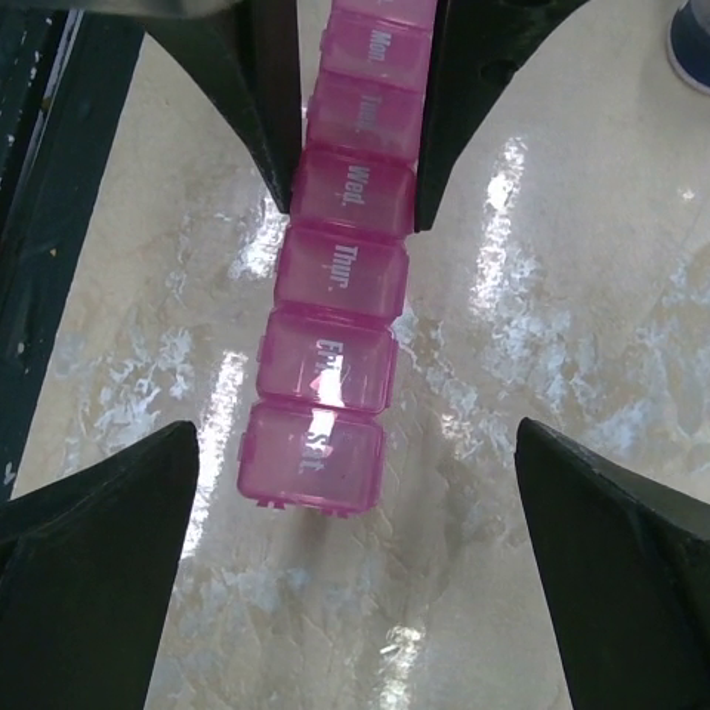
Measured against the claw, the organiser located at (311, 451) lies left.
